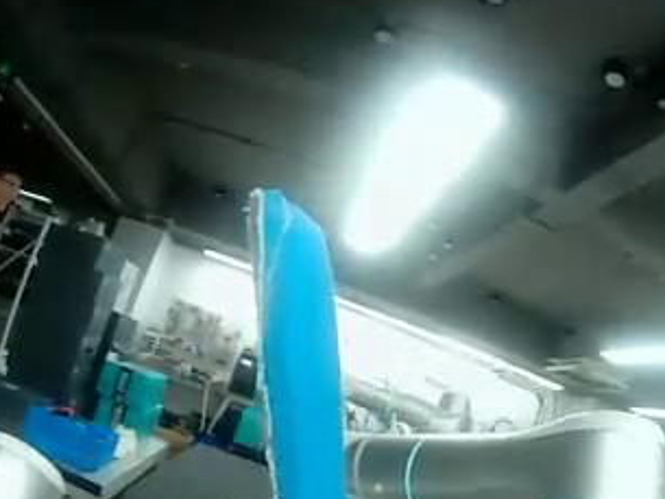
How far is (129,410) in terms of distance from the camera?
5.027ft

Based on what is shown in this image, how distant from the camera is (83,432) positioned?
104.6 cm

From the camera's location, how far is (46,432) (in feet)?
3.35

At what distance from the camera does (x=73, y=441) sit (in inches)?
40.51
